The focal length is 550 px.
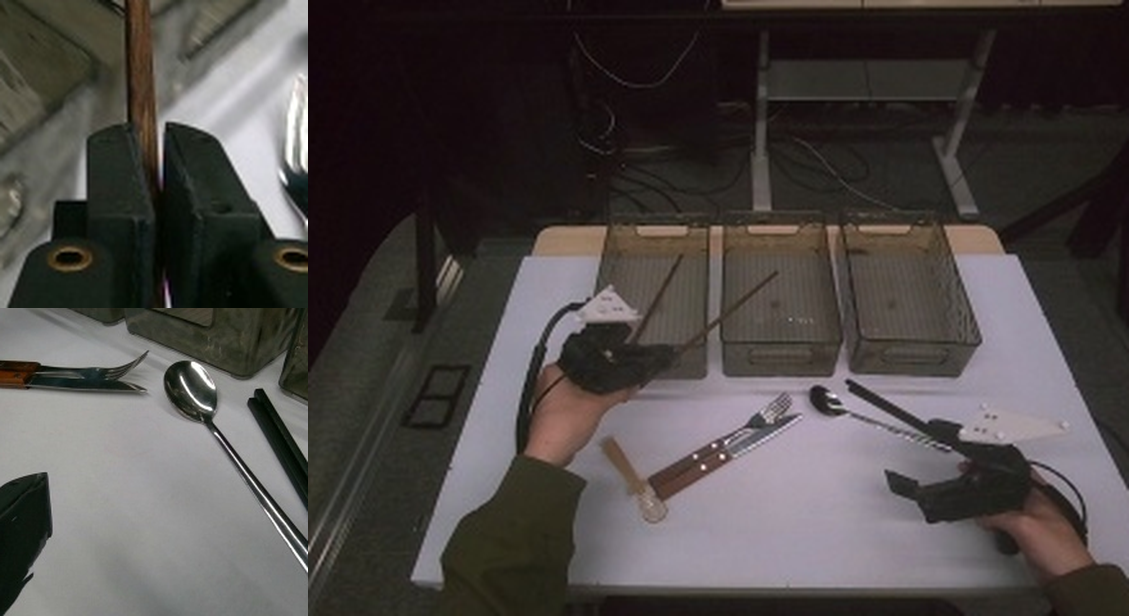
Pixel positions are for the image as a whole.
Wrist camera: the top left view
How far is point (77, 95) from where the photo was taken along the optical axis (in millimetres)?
148

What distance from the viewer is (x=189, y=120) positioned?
0.819ft

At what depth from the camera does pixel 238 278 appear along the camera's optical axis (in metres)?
0.08

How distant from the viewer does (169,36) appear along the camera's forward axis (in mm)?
190

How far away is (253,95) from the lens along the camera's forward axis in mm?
265

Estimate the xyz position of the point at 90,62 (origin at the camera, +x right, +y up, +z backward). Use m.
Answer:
(-0.018, 0.026, -0.156)

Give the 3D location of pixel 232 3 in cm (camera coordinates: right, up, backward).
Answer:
(3.2, 6.3, -23.2)

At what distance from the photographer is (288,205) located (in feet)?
0.77

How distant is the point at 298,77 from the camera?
0.27 metres

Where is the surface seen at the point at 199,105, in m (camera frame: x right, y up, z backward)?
(0.020, 0.022, -0.256)

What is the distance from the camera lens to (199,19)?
0.21 m

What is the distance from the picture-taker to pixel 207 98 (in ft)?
0.85
